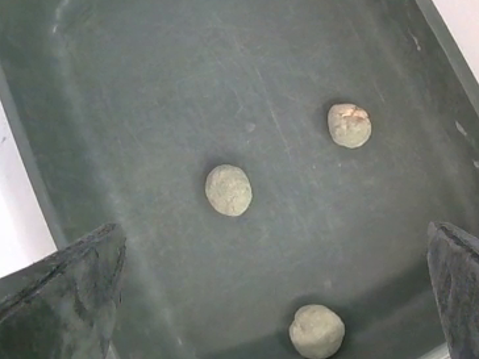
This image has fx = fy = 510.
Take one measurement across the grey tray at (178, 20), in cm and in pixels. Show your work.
True size ≈ 25.6 cm
Edges: (51, 227), (445, 30)
Apparent size = sqrt((445 - 51)^2 + (227 - 30)^2) = 441 px
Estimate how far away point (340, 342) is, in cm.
32.1
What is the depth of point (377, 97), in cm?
34.9
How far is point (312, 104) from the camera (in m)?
0.353
